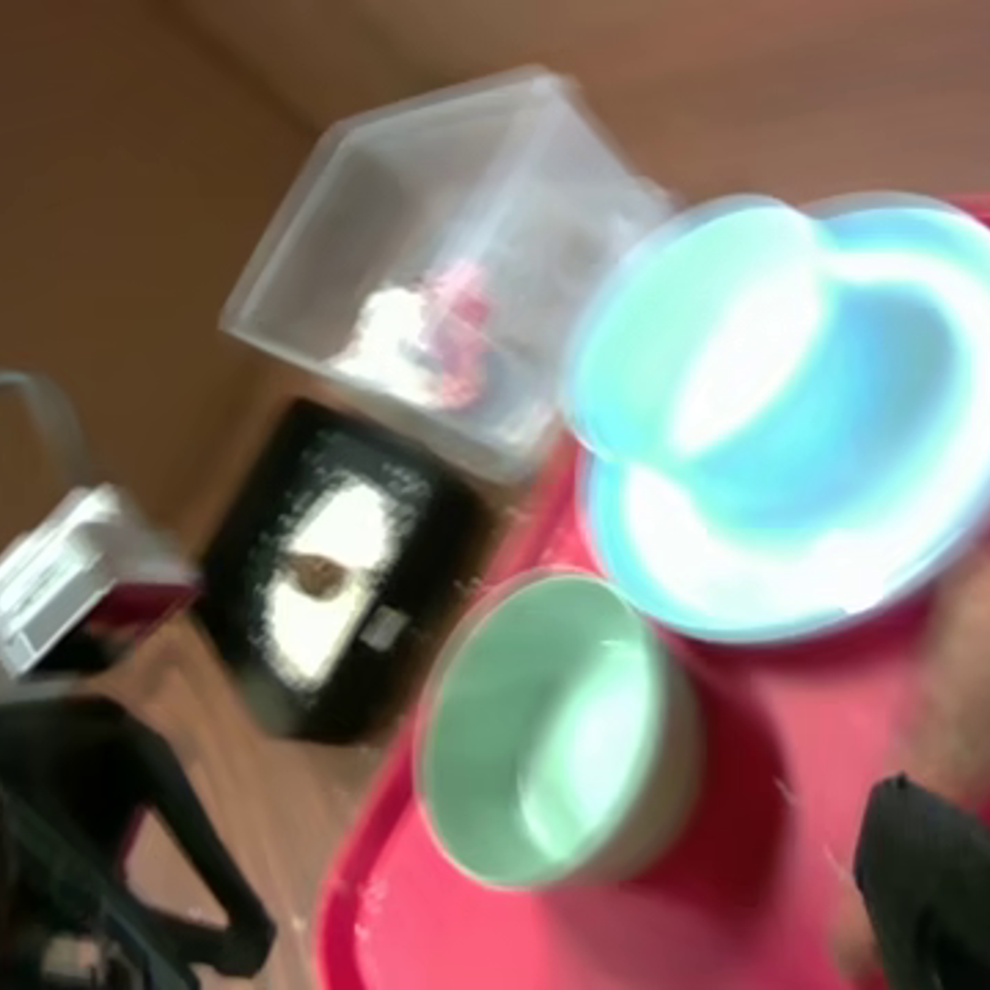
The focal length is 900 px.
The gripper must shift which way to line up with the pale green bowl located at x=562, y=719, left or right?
Right, judging by the image.
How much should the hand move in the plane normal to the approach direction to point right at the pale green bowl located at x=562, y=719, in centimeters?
Move the gripper 5.3 cm right and 17.2 cm down.
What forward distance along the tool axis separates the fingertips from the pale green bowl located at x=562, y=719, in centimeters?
23.2 cm more.
